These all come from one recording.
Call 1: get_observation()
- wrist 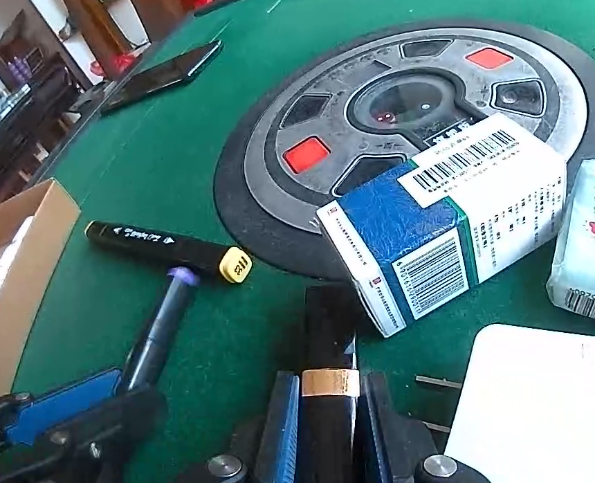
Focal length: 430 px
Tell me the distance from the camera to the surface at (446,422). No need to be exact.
roughly 107 mm
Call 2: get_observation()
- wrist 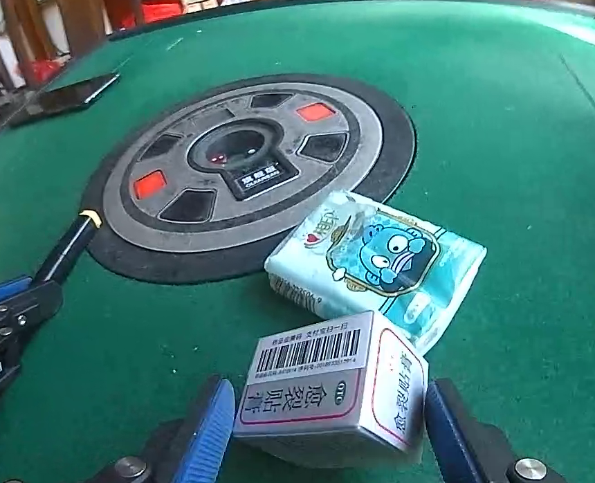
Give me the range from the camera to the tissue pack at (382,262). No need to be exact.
roughly 156 mm
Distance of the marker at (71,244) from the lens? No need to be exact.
roughly 220 mm
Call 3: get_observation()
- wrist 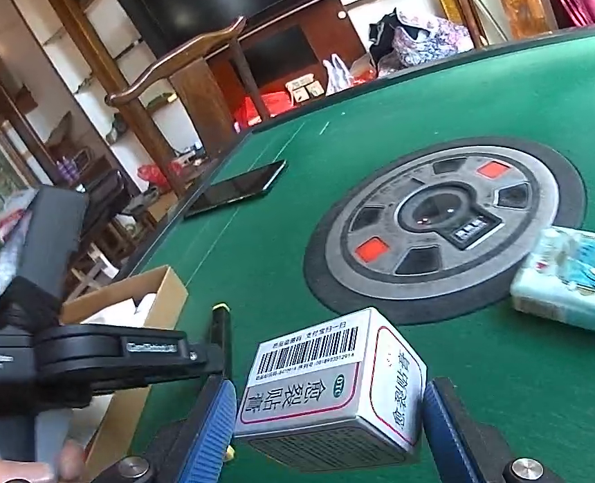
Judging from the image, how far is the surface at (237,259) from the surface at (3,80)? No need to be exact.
roughly 3678 mm
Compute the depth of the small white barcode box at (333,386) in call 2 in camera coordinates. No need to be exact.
roughly 97 mm
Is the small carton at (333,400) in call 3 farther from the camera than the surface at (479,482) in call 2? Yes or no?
yes
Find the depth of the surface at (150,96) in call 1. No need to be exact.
roughly 411 mm
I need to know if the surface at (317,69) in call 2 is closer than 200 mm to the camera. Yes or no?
no
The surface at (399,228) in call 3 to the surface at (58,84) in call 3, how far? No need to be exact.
roughly 3377 mm
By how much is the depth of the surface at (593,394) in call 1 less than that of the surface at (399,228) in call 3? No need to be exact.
247 mm
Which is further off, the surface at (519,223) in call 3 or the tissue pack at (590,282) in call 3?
the surface at (519,223) in call 3
